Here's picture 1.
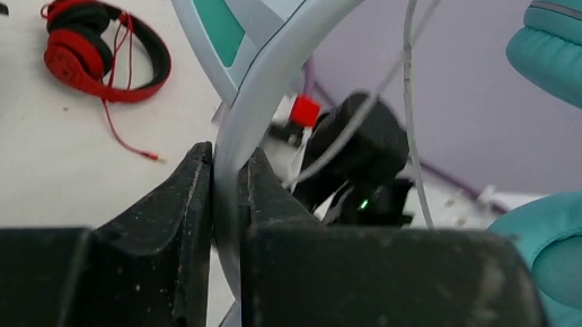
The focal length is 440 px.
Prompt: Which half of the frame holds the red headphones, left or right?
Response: left

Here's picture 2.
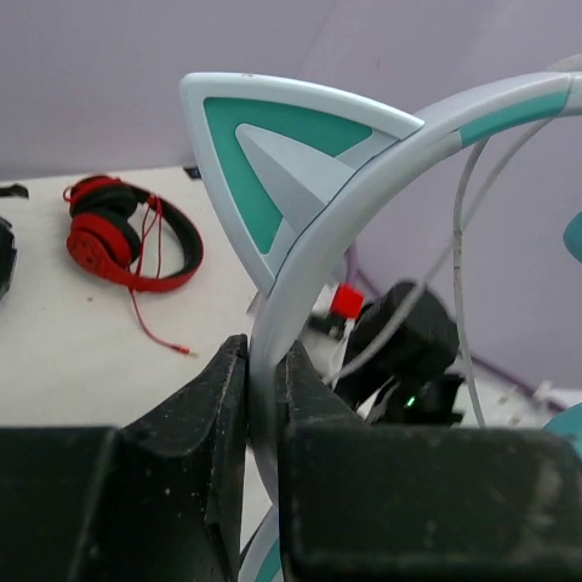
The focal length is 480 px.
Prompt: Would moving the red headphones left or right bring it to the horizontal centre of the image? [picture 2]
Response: right

